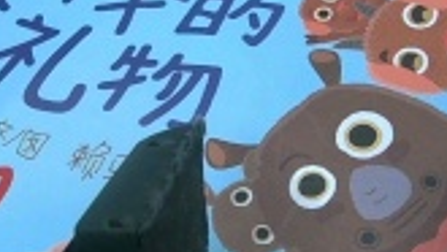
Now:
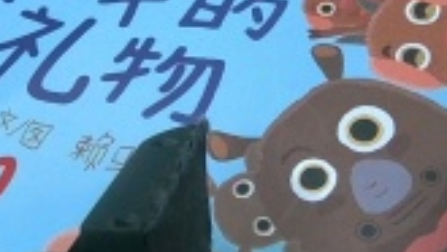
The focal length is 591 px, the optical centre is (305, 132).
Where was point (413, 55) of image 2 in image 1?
[410, 60]
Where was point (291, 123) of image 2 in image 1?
[288, 129]
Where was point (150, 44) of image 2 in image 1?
[146, 52]
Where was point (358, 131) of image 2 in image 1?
[357, 137]
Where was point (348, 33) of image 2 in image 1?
[345, 39]
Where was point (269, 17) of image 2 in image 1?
[266, 23]
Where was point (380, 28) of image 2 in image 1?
[378, 33]
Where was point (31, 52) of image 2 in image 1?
[27, 61]
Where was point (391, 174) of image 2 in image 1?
[390, 180]
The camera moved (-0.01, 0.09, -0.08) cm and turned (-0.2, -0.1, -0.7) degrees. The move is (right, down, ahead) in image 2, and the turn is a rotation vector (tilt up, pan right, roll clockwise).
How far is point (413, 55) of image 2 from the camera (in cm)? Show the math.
Match in image 1: (410, 60)
Lens distortion: small
Without the rotation = (410, 60) rotated by (0.2, 0.1, 0.7) degrees = (412, 59)
Parallax in y = 59 - 55 = 4 px, too small to triangulate
Depth by eye: about 13.5 cm
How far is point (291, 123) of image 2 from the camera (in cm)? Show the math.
Match in image 1: (288, 129)
Lens distortion: small
Without the rotation = (288, 129) rotated by (0.2, 0.1, 0.7) degrees = (289, 127)
Parallax in y = 127 - 123 = 4 px, too small to triangulate
Depth by eye: about 12.7 cm
